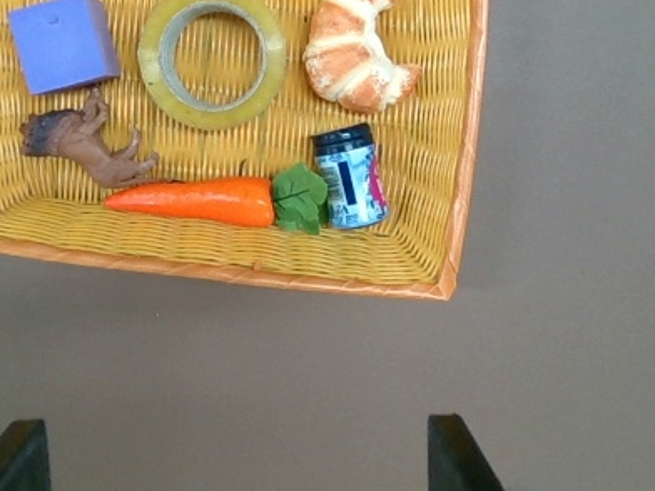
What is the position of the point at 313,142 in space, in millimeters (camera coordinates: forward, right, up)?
(510, -12, 82)

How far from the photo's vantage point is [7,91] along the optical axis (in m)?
0.487

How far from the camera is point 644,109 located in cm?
53.9

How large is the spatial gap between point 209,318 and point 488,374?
24.6 centimetres

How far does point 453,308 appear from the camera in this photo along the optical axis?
567mm

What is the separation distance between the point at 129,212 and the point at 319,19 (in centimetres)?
21.8

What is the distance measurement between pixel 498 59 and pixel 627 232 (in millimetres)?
184

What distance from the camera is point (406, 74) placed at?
49.2cm

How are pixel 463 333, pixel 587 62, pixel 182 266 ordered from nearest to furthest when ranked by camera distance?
pixel 182 266, pixel 587 62, pixel 463 333

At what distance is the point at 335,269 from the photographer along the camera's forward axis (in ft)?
1.667

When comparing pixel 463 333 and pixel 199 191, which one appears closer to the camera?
pixel 199 191

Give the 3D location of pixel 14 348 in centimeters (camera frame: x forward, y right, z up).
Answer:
(54.9, -27.1, -8.9)

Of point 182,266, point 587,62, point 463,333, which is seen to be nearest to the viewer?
point 182,266

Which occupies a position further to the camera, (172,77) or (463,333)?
(463,333)

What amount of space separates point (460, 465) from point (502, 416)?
48.9 centimetres

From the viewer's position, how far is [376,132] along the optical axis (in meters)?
0.531

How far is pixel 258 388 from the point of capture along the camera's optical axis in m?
0.570

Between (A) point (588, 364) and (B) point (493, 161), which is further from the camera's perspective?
(A) point (588, 364)

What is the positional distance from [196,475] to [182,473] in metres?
0.012

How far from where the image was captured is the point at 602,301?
573 millimetres

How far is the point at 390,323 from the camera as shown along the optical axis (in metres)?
0.566

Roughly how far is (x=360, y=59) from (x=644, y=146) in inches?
9.99

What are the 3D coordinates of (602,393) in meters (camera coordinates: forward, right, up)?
(0.592, 0.239, -0.128)
